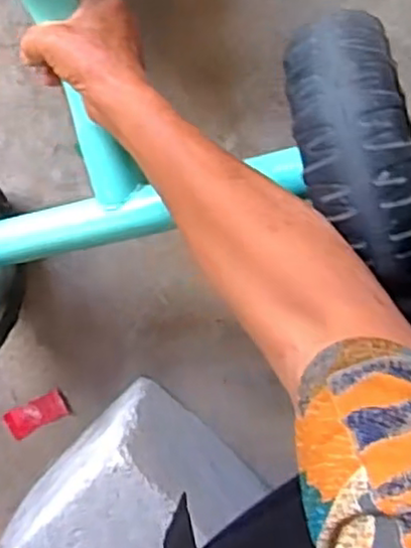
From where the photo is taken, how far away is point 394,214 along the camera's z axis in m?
0.366

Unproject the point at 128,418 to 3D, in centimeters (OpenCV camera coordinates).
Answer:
(-6.6, 11.9, 60.1)

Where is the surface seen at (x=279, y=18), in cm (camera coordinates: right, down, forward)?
(7.2, -24.6, 61.8)

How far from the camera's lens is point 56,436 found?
28.43 inches

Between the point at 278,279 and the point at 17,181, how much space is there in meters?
0.405

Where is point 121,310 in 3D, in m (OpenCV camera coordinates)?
(-0.085, 0.034, 0.692)

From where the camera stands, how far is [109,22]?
441 mm

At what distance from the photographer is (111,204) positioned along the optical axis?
50.8 centimetres

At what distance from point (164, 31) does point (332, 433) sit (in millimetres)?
461

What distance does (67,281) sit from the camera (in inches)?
26.68

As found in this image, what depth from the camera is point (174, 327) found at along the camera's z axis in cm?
69.9

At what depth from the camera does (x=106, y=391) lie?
0.699 metres

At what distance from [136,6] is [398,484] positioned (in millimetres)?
513

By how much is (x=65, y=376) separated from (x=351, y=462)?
0.488 meters

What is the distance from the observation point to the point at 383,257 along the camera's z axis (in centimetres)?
37.6

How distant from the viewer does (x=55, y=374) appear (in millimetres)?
712

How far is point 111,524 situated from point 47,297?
23.0 centimetres
